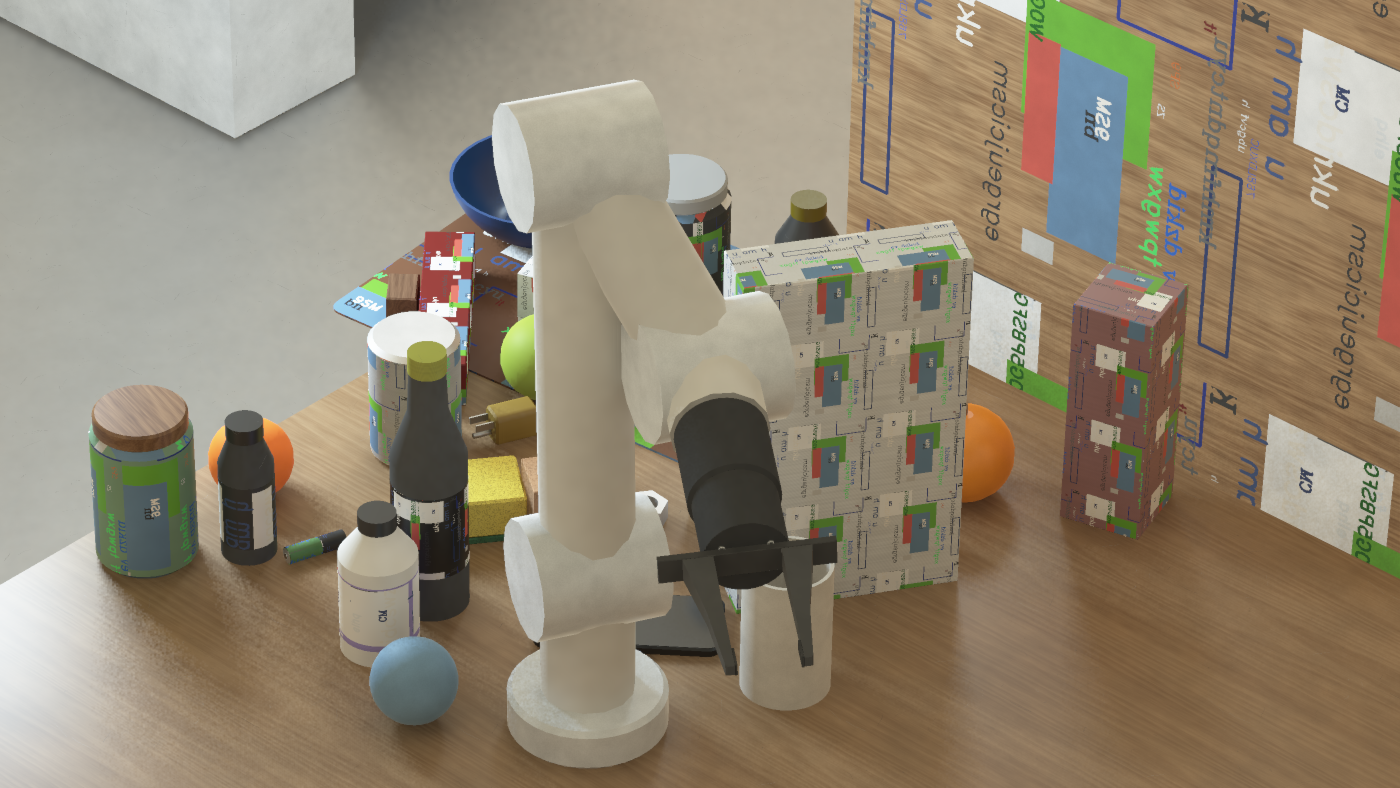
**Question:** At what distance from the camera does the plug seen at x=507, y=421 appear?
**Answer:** 4.34 m.

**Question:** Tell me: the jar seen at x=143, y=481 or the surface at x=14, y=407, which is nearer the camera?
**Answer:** The jar seen at x=143, y=481 is closer.

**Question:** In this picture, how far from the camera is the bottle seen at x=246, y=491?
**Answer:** The bottle seen at x=246, y=491 sits about 4.18 m away.

